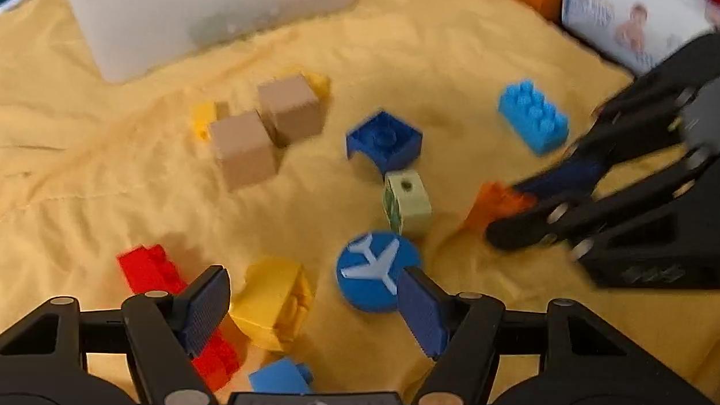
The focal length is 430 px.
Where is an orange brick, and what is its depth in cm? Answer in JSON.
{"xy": [489, 203], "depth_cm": 18.4}
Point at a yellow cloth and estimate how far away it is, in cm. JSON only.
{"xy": [26, 143], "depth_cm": 26.6}
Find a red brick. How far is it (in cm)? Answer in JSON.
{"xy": [149, 267], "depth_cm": 17.7}
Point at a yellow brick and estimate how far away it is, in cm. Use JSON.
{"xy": [273, 304], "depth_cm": 15.7}
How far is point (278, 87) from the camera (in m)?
0.25
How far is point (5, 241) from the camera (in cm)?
20.6
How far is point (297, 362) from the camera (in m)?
0.17
